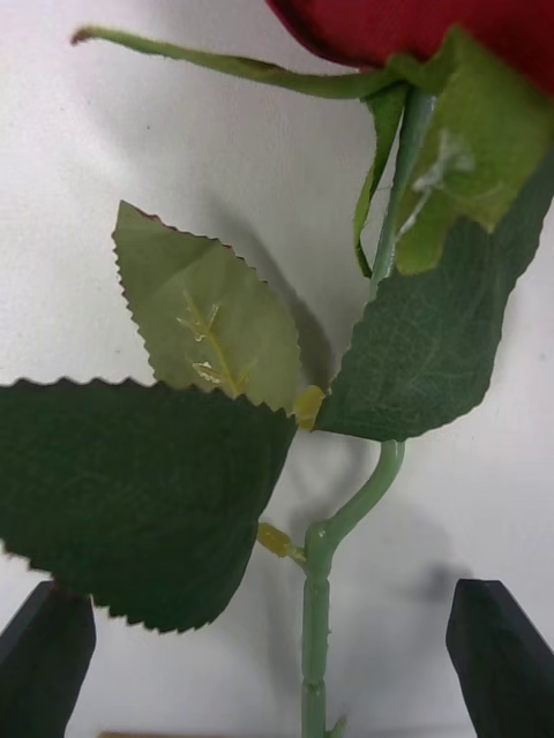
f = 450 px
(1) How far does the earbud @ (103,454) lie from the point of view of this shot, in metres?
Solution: earbud not found
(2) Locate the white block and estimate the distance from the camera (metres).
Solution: not in the image
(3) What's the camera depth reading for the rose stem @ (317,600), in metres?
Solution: 0.104
